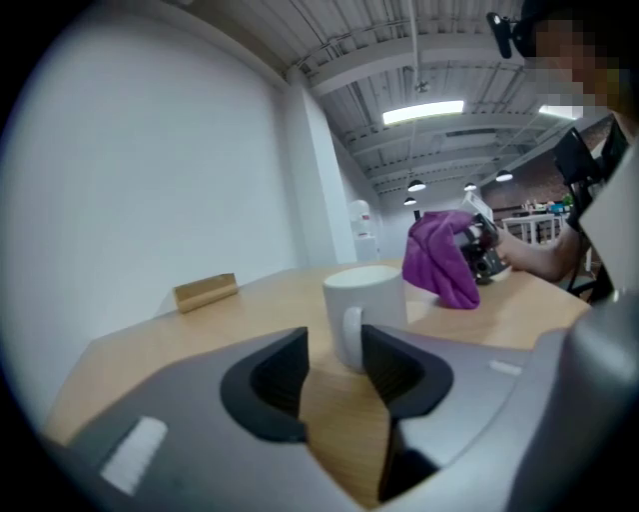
Query: Checking: how far is the point at (339,164) from my camera right now? Answer in centimeters.
Result: 236.0
Query: Checking: how far is the point at (235,306) from my camera right now? Answer in centimeters.
Result: 36.9
Query: Checking: how far is the point at (262,131) from my camera right now? Answer in centimeters.
Result: 85.6
